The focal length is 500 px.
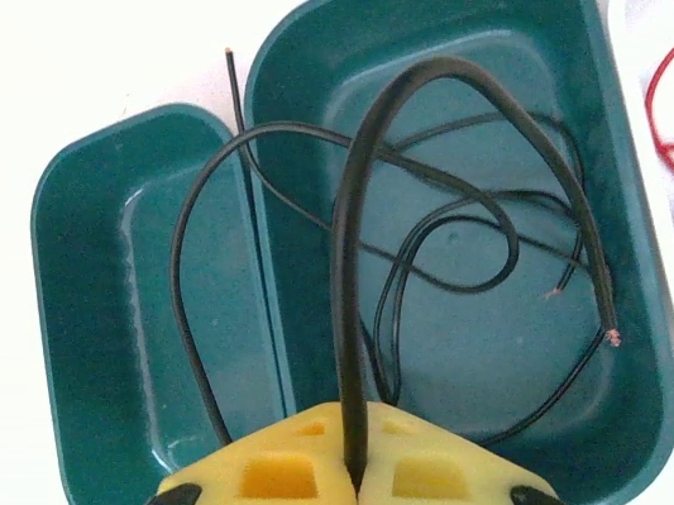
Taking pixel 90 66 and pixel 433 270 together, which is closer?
pixel 433 270

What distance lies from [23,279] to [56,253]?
126 mm

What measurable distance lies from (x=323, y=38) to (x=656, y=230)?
180mm

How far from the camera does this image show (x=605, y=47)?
0.187m

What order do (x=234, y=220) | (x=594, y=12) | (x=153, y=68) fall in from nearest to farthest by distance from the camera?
(x=594, y=12)
(x=234, y=220)
(x=153, y=68)

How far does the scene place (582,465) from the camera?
0.214 metres

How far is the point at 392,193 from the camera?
0.936 feet

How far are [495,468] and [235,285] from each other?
0.899ft

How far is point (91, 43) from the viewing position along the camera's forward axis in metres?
0.392

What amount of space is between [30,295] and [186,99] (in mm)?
215

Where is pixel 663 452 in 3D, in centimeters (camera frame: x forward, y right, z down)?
(17.5, 11.8, 7.2)

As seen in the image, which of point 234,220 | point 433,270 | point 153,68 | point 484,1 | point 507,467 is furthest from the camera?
point 153,68

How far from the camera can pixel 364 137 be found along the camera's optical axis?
6.7 cm

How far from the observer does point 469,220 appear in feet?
0.872

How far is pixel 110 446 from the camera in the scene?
0.329m

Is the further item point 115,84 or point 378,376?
point 115,84

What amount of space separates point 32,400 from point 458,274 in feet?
1.195

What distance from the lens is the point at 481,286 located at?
26.3 centimetres

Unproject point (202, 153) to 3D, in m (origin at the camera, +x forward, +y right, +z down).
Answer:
(0.325, -0.087, -0.064)

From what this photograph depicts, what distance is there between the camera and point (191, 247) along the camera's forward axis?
343mm

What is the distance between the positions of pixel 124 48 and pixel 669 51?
1.165 feet

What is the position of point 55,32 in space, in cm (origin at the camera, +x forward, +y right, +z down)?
(40.9, -23.1, -18.0)

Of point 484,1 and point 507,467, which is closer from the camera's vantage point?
point 507,467
